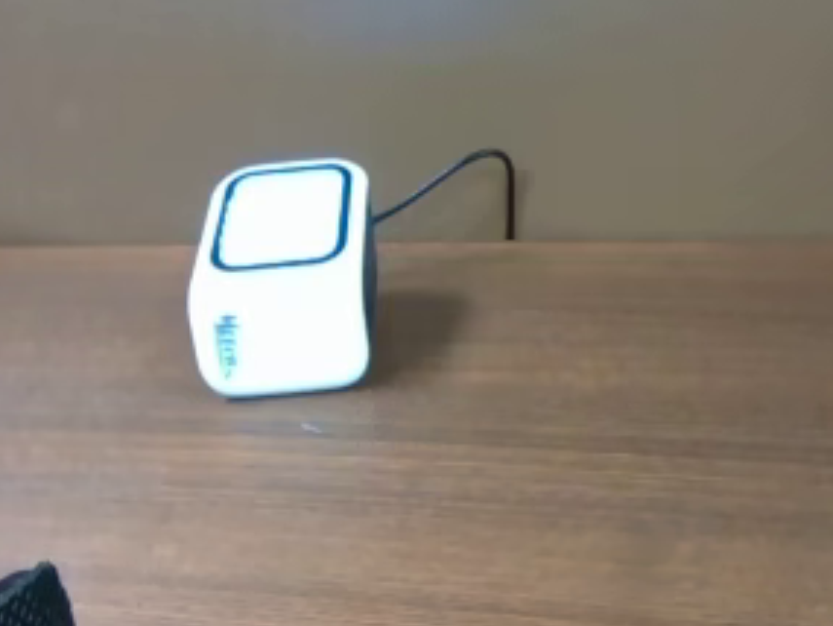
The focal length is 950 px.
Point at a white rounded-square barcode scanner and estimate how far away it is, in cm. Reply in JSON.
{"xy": [284, 276], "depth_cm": 48.2}
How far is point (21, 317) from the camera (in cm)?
60.8
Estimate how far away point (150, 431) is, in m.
0.47
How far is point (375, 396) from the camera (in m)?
0.49
